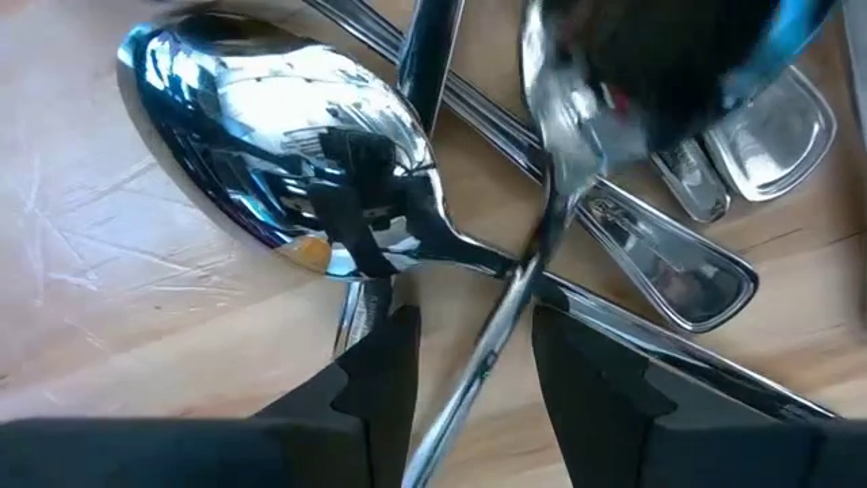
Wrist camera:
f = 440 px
**Question:** how far to the spoon at column 696, row 311 from the fingertips
(in millimeters)
**Answer:** 52

